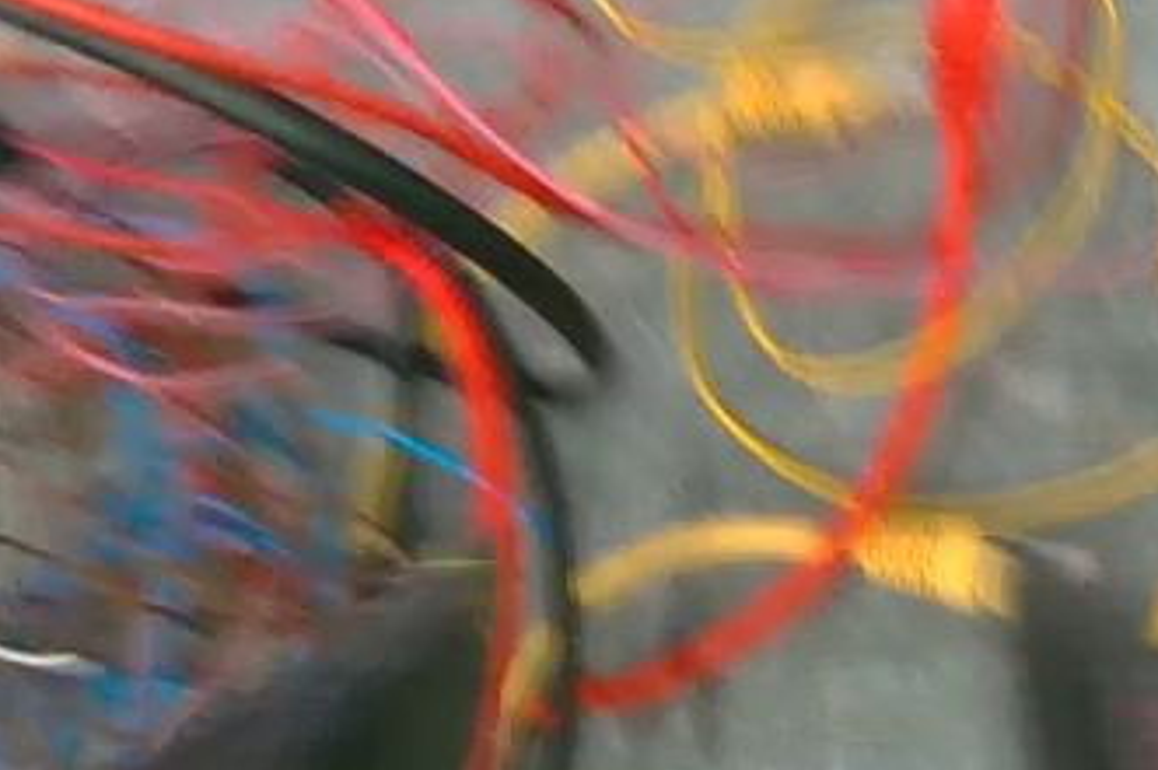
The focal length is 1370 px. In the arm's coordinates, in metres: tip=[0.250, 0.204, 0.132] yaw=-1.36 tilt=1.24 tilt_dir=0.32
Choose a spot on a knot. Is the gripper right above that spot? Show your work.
Knot: at (935, 558)
Where the gripper would land: (946, 709)
Offset right in the image ≈ 0.001 m
Offset up in the image ≈ 0.026 m
Image right, in the arm's axes = (cos(yaw), sin(yaw)) = (cos(-1.36), sin(-1.36)) = (0.209, -0.978)
Image up, in the arm's axes = (-sin(yaw), cos(yaw)) = (0.978, 0.209)
Move = offset right × image right + offset up × image up = 0.001 × (0.209, -0.978) + 0.026 × (0.978, 0.209) = (0.026, 0.004) m
New position = tip + move = (0.250, 0.204) + (0.026, 0.004) = (0.276, 0.208) m
Distance to move = √(0.026² + 0.004²) = 0.026 m
Lined up (within 0.02 m)? 0.026 ≥ 0.02, so no
